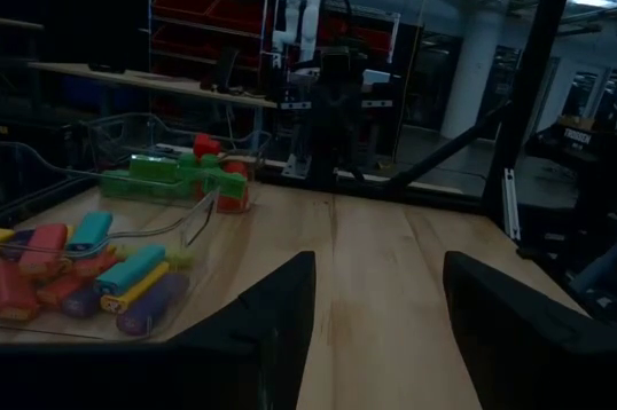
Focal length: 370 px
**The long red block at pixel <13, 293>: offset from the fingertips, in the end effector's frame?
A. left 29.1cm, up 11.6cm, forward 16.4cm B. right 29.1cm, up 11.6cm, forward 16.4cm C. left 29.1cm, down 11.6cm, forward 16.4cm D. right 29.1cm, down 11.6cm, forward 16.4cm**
C

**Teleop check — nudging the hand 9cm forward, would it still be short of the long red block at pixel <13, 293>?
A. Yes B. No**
A

